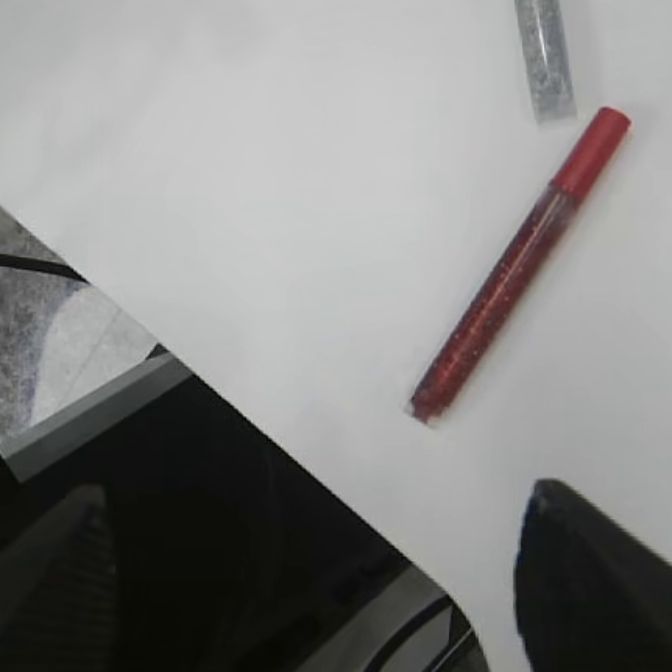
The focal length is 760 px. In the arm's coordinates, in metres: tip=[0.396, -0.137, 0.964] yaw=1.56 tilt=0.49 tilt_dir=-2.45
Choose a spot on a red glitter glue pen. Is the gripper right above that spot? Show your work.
Red glitter glue pen: pixel (558, 203)
Spot straight below the gripper: (452, 387)
Error right in the image ≈ 0.036 m
Error up in the image ≈ 0.066 m
Image right, in the arm's axes = (cos(yaw), sin(yaw)) = (cos(1.56), sin(1.56)) = (0.011, 1.000)
Image up, in the arm's axes = (-sin(yaw), cos(yaw)) = (-1.000, 0.011)
Move = error right × image right + error up × image up = 0.036 × (0.011, 1.000) + 0.066 × (-1.000, 0.011) = (-0.066, 0.037) m
New position = tip + move = (0.396, -0.137) + (-0.066, 0.037) = (0.330, -0.100) m
Distance to move = √((-0.066)² + 0.037²) = 0.076 m
Lined up (within 0.02 m)? 0.076 ≥ 0.02, so no
